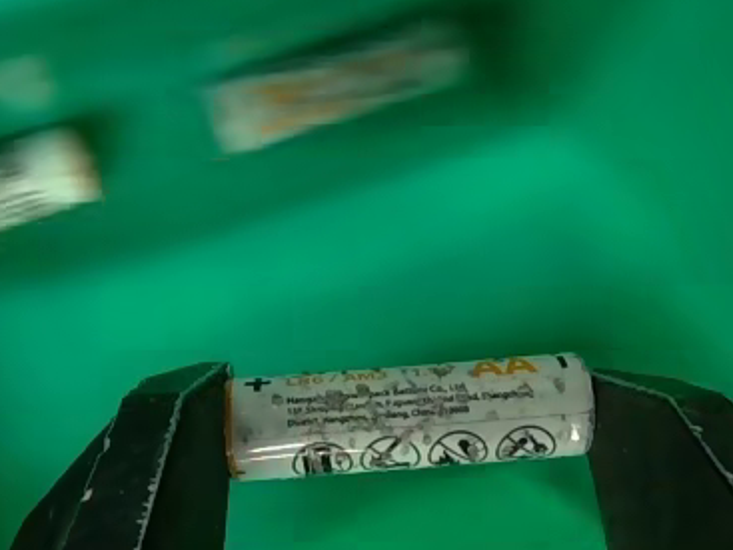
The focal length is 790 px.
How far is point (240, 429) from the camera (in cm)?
10.8
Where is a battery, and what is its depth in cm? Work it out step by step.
Location: (492, 411)
Edges: (228, 431), (591, 403)
Size in pixels = √((591 − 228)² + (431 − 403)²) = 364 px
Actual size ≈ 4.8 cm
Distance from the camera = focal length × actual size ÷ size in pixels = 790 × 4.8 ÷ 364 = 10.4 cm
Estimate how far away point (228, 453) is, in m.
0.106
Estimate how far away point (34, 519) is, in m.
0.068
